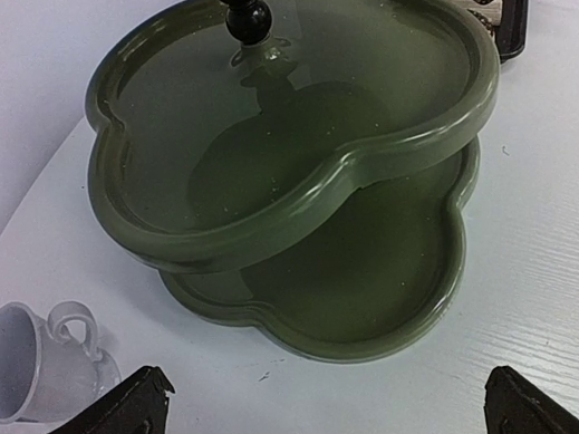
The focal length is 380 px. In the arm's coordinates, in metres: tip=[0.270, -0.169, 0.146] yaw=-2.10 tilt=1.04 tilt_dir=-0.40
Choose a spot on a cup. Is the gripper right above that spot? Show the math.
Cup: pixel (42, 376)
Spot straight below the gripper: (378, 408)
Gap right in the image: about -0.192 m
Gap up in the image: about -0.006 m (as if seen from straight overhead; perspective puts the point's pixel above the landing spot)
Image right, in the arm's axes = (cos(yaw), sin(yaw)) = (cos(-2.10), sin(-2.10)) = (-0.505, -0.863)
Image up, in the arm's axes = (-sin(yaw), cos(yaw)) = (0.863, -0.505)
Move = gap right * image right + gap up * image up = -0.192 * (-0.505, -0.863) + (-0.006) * (0.863, -0.505) = (0.092, 0.169) m
Goal = tip + move = (0.270, -0.169) + (0.092, 0.169) = (0.362, 0.000) m
Length of the move = sqrt(0.092^2 + 0.169^2) = 0.192 m
Lined up (within 0.02 m)? 0.192 >= 0.02, so no
